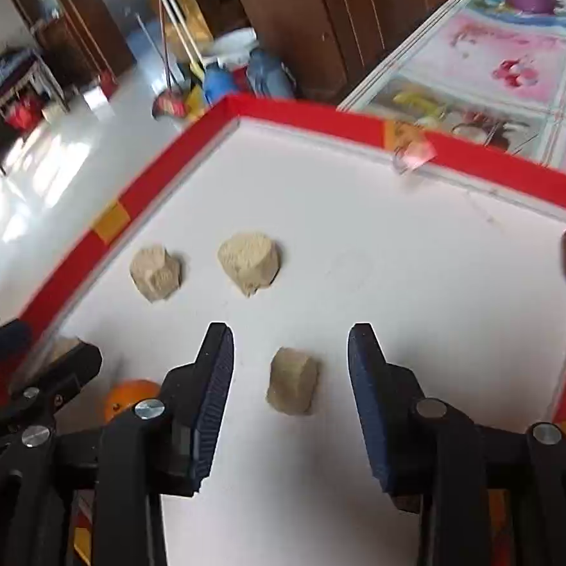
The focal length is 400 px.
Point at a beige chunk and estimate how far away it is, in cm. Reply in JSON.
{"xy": [249, 258], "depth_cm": 18.9}
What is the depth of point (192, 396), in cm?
8.4
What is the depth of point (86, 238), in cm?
22.5
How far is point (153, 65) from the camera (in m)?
3.004
